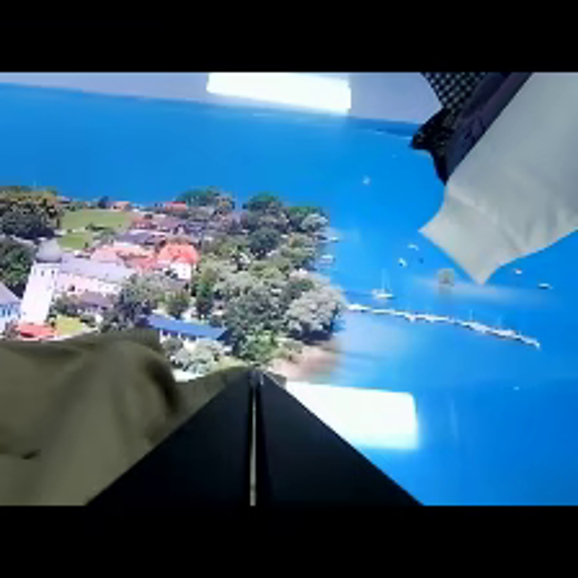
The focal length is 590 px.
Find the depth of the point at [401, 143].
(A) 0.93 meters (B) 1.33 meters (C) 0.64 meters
(C)
